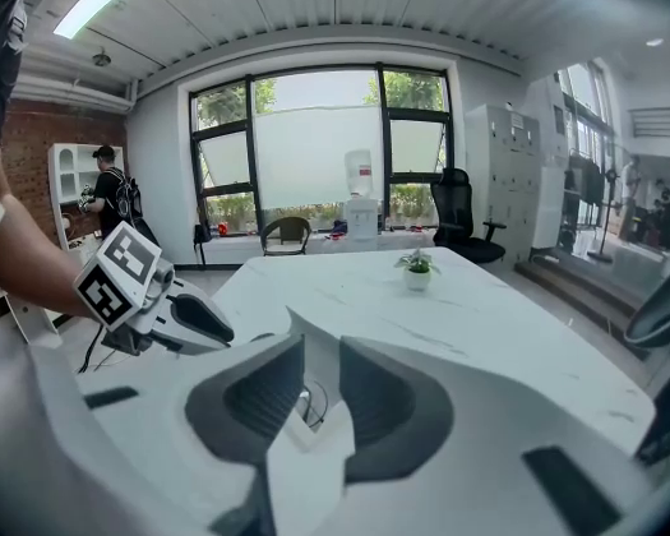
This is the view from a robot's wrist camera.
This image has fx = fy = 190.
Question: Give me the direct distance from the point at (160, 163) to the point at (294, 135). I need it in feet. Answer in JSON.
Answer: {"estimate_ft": 6.1}

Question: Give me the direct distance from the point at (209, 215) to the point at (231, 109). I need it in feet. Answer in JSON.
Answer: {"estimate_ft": 5.0}

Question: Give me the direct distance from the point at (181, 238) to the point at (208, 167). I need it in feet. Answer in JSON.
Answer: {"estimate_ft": 3.5}

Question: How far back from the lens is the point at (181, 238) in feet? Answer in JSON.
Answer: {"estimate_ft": 7.1}

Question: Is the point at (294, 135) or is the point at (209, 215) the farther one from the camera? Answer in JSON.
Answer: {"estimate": "point at (209, 215)"}

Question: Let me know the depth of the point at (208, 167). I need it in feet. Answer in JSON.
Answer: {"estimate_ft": 7.0}

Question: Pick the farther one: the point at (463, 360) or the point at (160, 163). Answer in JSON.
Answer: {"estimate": "point at (160, 163)"}

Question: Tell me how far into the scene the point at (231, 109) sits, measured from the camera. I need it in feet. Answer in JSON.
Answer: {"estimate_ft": 5.9}

